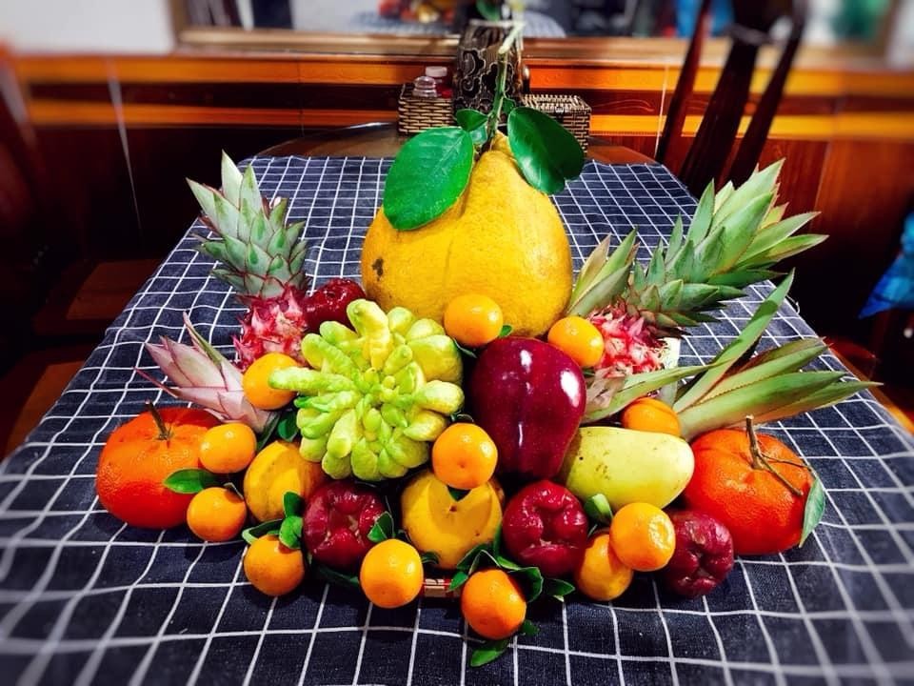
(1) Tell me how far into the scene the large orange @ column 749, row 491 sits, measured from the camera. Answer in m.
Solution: 0.666 m
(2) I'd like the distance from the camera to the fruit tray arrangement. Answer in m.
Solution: 0.647 m
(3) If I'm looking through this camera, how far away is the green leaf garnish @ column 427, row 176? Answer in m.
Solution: 0.683 m
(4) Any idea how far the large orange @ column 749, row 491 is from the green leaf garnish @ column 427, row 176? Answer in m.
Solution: 0.325 m
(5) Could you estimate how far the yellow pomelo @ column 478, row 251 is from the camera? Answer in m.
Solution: 0.686 m
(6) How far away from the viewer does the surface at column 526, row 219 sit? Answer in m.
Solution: 0.699 m
